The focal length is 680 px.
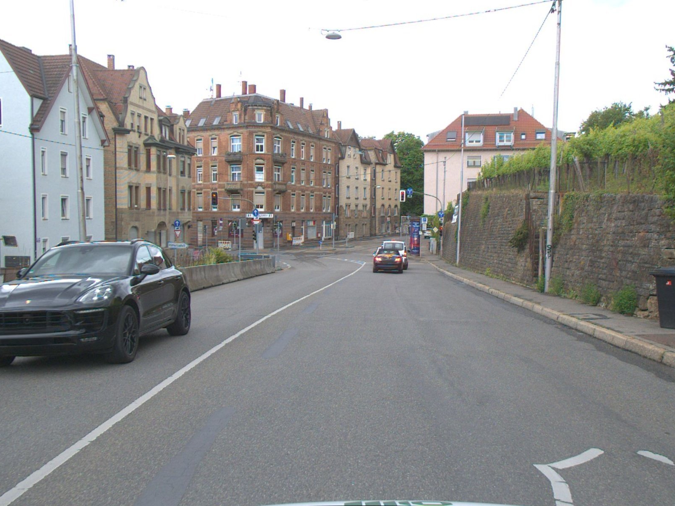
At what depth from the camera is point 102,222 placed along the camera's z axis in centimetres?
5390

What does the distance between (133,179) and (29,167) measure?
50.1 ft

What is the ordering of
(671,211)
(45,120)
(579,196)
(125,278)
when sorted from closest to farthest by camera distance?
1. (125,278)
2. (671,211)
3. (579,196)
4. (45,120)

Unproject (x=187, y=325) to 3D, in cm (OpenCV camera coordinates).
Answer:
(-271, 125, 1243)

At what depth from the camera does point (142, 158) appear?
6148 centimetres

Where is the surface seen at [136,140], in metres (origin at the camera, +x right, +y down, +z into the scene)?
(-17.50, -9.35, 59.93)

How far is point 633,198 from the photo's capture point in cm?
1539

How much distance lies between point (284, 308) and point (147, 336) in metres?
6.59

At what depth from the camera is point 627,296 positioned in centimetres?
1434

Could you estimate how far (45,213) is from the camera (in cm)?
4617

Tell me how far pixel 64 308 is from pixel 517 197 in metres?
23.8

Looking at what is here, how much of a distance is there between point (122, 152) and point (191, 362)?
5197 cm

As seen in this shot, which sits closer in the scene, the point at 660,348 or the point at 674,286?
the point at 660,348

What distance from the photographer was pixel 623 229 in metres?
15.7

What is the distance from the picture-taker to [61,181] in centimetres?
4763

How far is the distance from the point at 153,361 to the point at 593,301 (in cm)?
1137

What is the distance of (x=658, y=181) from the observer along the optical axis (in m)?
13.0

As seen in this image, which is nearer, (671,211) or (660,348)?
(660,348)

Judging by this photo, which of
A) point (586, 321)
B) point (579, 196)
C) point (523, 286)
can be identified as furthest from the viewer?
point (523, 286)

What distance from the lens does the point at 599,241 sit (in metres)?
17.3

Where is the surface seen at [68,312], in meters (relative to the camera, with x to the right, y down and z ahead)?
(-3.52, 0.74, 9.08)

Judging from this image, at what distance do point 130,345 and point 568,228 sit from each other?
14652 mm

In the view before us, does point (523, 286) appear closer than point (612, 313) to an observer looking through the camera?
No
